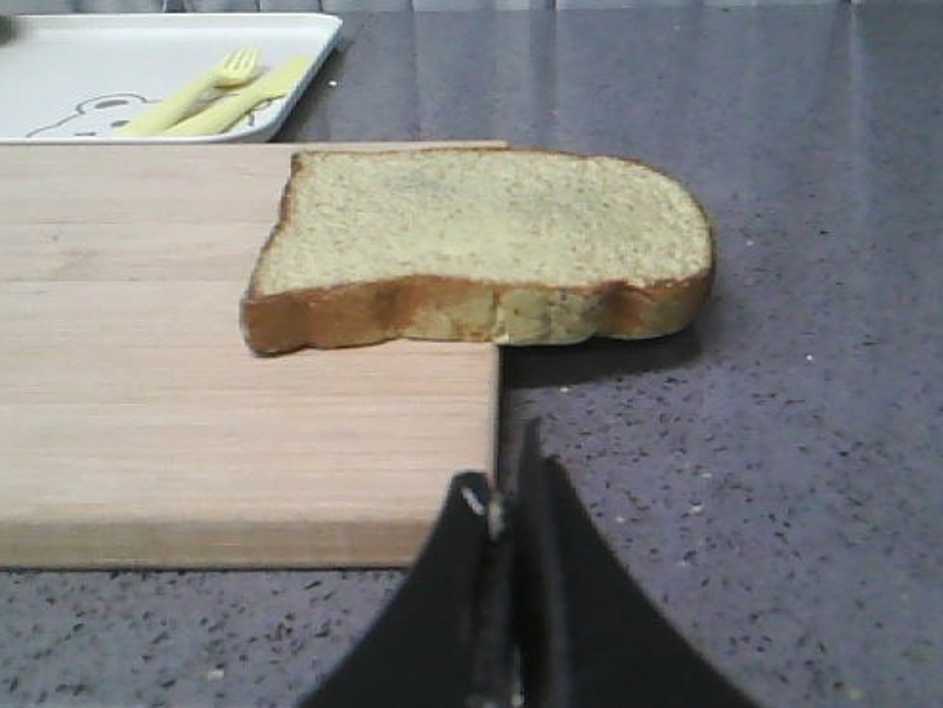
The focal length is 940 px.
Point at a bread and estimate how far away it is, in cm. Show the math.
Pixel: (486, 247)
Endpoints: (260, 253), (711, 238)
Span in pixels = sqrt((711 - 260)^2 + (253 - 238)^2) = 451 px
True span ≈ 14.0 cm
Distance from the camera = focal length * true span / span in pixels = 940 * 14.0 / 451 = 29.2 cm
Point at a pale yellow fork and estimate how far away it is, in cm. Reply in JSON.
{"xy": [194, 94], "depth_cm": 50.1}
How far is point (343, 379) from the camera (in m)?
0.253
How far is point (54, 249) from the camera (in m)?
0.325
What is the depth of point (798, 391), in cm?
27.2
